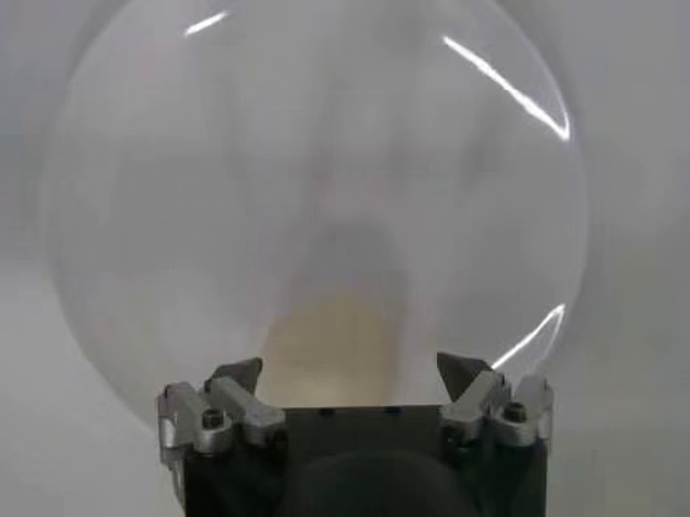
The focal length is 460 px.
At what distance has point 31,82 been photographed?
28.2 centimetres

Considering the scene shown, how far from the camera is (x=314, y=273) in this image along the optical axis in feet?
0.95

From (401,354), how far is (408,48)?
192mm

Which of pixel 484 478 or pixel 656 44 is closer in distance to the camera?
pixel 484 478

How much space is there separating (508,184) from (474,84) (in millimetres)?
66

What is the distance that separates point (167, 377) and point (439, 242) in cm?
18.8

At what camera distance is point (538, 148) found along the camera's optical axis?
0.970ft

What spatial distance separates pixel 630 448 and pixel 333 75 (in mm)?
313

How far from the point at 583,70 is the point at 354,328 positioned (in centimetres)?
22.7

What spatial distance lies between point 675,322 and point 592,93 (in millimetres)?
163

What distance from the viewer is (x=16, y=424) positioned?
0.28 metres

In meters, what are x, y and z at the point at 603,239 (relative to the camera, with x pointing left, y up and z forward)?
(-0.171, 0.012, 0.307)

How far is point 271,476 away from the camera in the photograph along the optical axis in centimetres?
13.0

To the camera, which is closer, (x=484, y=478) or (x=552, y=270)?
(x=484, y=478)

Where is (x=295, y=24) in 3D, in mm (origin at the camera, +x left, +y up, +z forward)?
(30, 142, 282)

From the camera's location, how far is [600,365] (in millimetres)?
306

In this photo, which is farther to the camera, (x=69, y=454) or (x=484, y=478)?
(x=69, y=454)

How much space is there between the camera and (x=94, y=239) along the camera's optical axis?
271mm

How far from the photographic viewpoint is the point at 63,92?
11.14 inches

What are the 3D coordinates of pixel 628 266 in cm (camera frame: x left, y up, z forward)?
(-18.9, -0.5, 30.8)

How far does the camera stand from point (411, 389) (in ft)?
0.96
